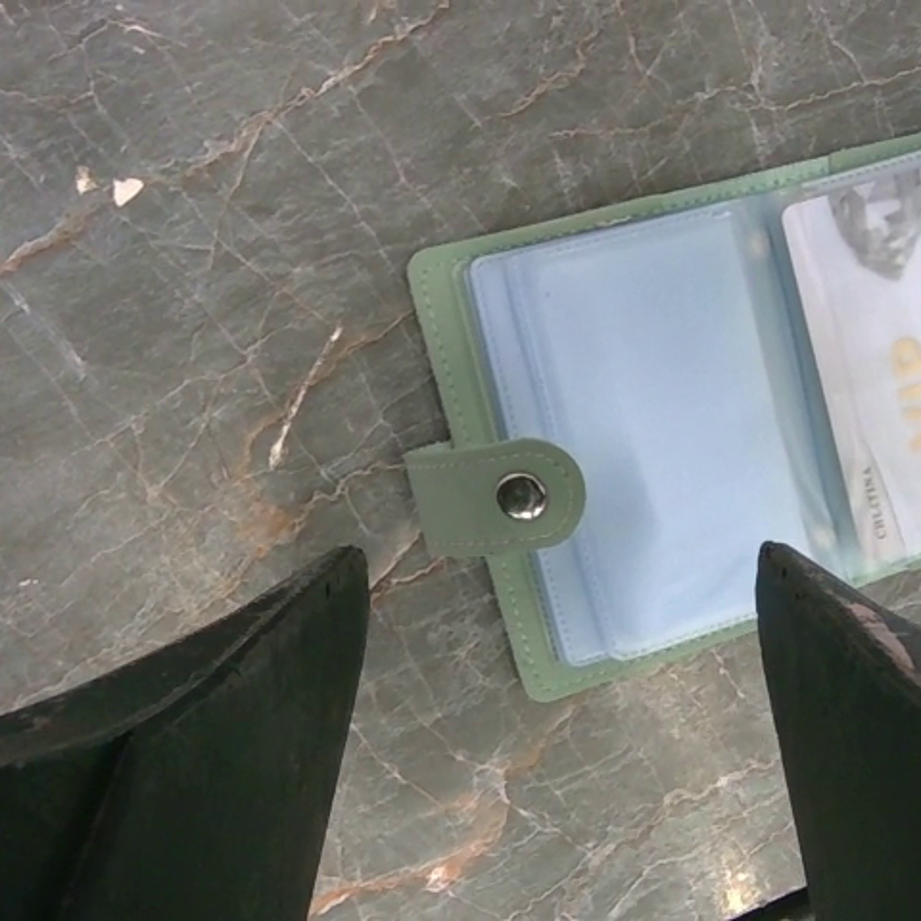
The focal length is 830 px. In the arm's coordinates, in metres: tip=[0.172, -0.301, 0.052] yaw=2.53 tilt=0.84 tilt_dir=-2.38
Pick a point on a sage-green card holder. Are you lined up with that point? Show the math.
Sage-green card holder: at (762, 355)
Where the gripper would land if it went straight down: (548, 557)
Gap right in the image ≈ 0.054 m
Gap up in the image ≈ 0.040 m
Image right, in the arm's axes = (cos(yaw), sin(yaw)) = (cos(2.53), sin(2.53)) = (-0.819, 0.574)
Image up, in the arm's axes = (-sin(yaw), cos(yaw)) = (-0.574, -0.819)
Move = gap right × image right + gap up × image up = 0.054 × (-0.819, 0.574) + 0.040 × (-0.574, -0.819) = (-0.067, -0.002) m
Goal = tip + move = (0.172, -0.301) + (-0.067, -0.002) = (0.105, -0.303) m
Length of the move = √((-0.067)² + (-0.002)²) = 0.067 m
Lined up (within 0.02 m)? 0.067 ≥ 0.02, so no
